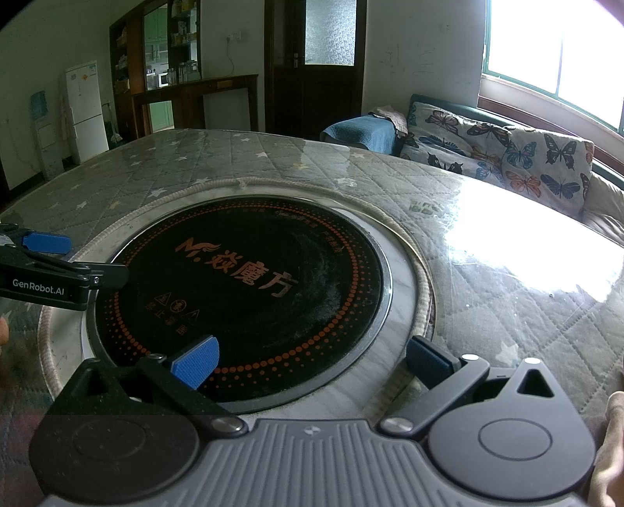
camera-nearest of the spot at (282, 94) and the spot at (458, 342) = the spot at (458, 342)
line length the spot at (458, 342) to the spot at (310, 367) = 3.6 inches
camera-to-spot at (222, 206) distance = 11.7 inches
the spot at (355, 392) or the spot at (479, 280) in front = the spot at (355, 392)
